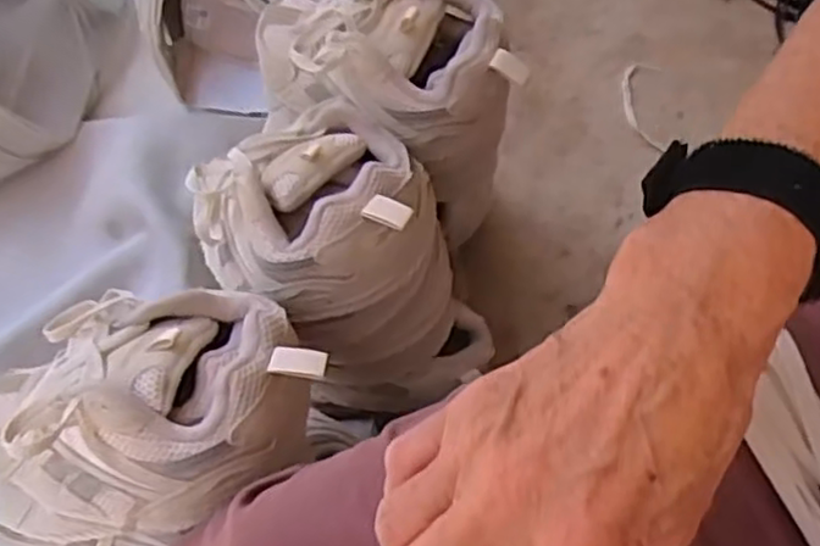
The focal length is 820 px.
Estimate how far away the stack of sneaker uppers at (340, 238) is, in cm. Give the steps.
Edges: (278, 129), (407, 413)
Physical size ≈ 23.0 cm
Size in the image = √((407 − 278)² + (413 − 129)²) = 312 px
Distance = focal length × physical size ÷ size in the image = 820 × 23.0 ÷ 312 = 60.4 cm
